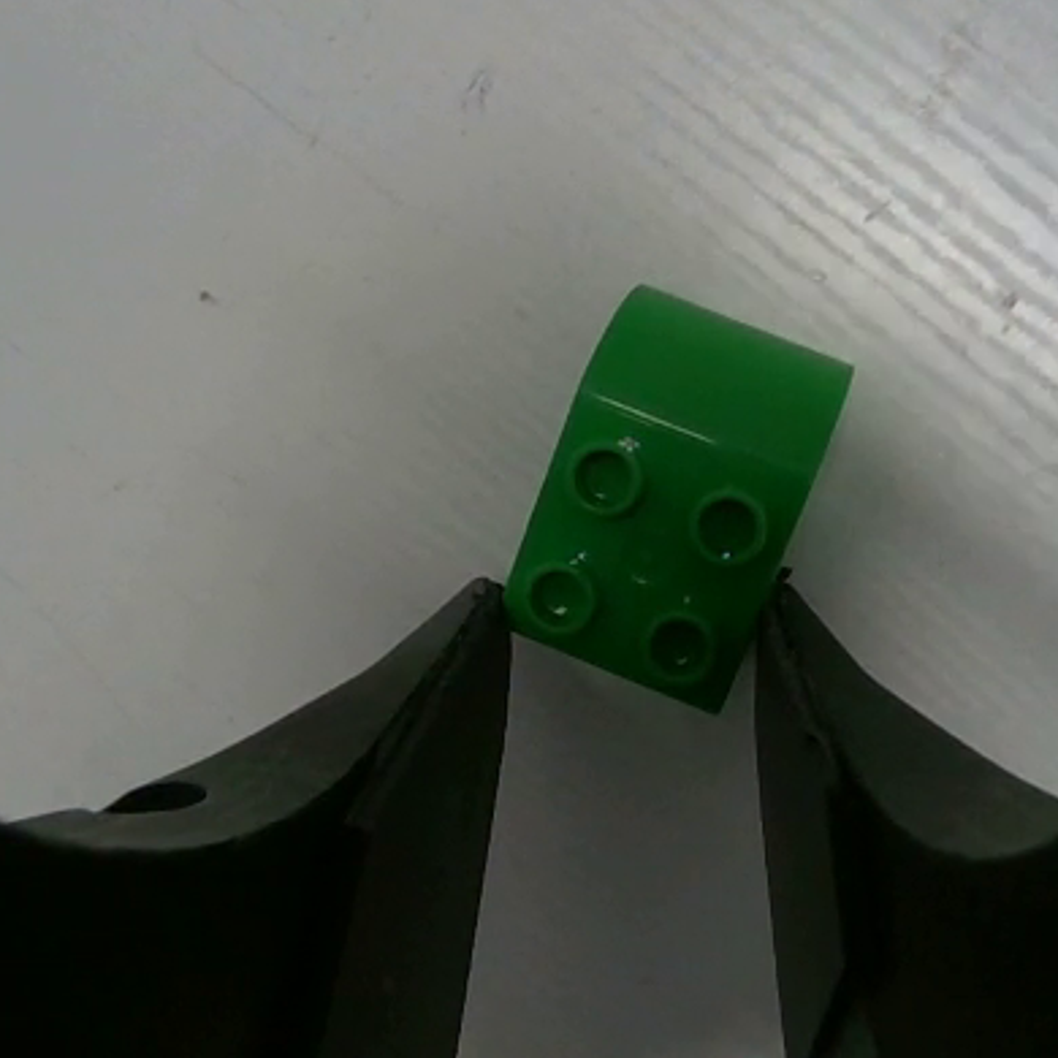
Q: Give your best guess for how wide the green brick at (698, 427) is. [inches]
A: 1.2 inches
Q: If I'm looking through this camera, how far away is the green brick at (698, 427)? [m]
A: 0.128 meters
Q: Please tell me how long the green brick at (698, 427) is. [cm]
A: 4.7 centimeters
